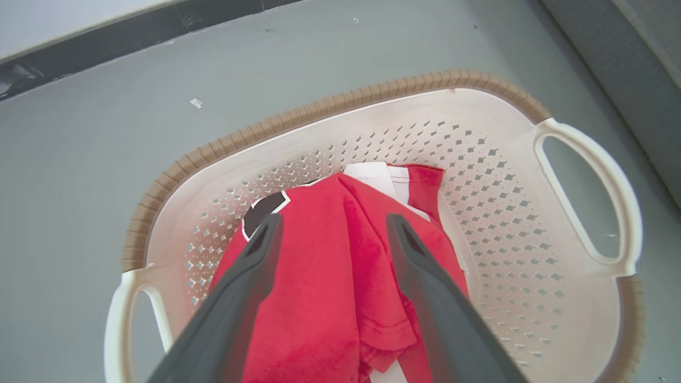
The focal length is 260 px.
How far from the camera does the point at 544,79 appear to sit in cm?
37.8

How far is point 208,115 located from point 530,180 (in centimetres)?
33.8

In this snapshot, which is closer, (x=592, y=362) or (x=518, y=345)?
(x=592, y=362)

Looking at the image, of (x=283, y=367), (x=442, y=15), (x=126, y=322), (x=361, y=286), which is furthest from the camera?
(x=442, y=15)

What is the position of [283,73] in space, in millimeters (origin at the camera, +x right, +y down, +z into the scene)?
(-74, -146, 340)

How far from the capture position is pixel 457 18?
39.4cm

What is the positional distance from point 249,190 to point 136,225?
78 mm

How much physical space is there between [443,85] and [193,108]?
0.288 meters

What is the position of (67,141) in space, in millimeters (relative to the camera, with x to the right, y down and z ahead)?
(-322, -52, 292)

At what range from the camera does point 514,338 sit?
199mm

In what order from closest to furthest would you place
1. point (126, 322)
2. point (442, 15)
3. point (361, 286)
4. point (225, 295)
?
point (225, 295)
point (126, 322)
point (361, 286)
point (442, 15)

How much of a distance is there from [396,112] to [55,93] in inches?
16.52

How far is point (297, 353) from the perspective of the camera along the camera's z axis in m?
0.147

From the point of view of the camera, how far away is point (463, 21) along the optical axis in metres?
0.393

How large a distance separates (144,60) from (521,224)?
462 millimetres

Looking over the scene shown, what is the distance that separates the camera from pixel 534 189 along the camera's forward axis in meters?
0.192

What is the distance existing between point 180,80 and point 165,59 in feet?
0.132

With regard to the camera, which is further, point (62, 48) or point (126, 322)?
point (62, 48)

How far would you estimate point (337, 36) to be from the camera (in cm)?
36.3

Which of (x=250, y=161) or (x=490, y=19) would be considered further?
(x=490, y=19)

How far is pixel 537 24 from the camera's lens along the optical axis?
0.403 m

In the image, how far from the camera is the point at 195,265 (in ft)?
0.576

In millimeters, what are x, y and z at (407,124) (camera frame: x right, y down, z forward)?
(54, -49, 209)
